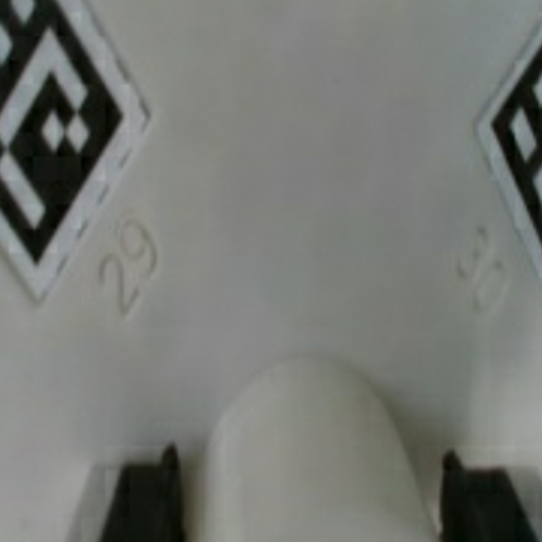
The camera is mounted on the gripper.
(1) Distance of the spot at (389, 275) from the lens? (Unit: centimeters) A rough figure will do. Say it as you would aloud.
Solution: Eight centimetres
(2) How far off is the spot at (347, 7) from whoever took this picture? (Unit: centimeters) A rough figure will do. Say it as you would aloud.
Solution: Seven centimetres
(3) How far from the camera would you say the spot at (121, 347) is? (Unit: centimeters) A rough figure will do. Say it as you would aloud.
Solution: Eight centimetres
